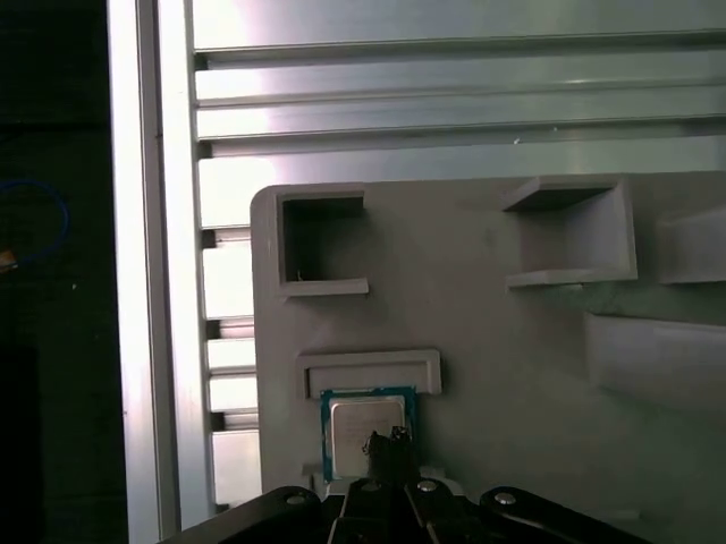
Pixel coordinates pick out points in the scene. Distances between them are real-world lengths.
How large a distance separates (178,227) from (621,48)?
0.218m

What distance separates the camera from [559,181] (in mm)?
156

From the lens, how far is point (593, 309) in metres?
0.193

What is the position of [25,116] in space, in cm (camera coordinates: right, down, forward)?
(-79.1, -37.8, 103.9)

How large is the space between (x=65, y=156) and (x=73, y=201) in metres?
0.107

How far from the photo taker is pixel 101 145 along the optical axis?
3.431 feet

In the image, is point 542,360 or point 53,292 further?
point 53,292

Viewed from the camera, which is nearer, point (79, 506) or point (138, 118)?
point (138, 118)

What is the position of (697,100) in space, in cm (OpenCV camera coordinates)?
(15.4, -8.2, 20.5)

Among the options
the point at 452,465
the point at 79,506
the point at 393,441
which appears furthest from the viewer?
the point at 79,506

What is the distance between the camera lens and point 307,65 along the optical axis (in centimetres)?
20.3

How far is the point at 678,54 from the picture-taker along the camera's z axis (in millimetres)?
205

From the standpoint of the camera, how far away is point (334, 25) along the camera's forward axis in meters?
0.201

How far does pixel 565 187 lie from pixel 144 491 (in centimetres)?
21.0

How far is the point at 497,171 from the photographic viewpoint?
200mm

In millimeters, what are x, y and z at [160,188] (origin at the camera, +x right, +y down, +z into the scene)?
(-90, -39, 198)

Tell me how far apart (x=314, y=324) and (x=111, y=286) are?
101.7 centimetres

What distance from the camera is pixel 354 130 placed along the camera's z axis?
20.0 centimetres

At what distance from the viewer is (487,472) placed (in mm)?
189

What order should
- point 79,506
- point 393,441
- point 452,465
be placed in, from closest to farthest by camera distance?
point 393,441 → point 452,465 → point 79,506

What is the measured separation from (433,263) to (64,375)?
3.689 ft

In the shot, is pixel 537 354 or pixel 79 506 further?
pixel 79 506

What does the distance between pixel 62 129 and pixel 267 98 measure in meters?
1.109
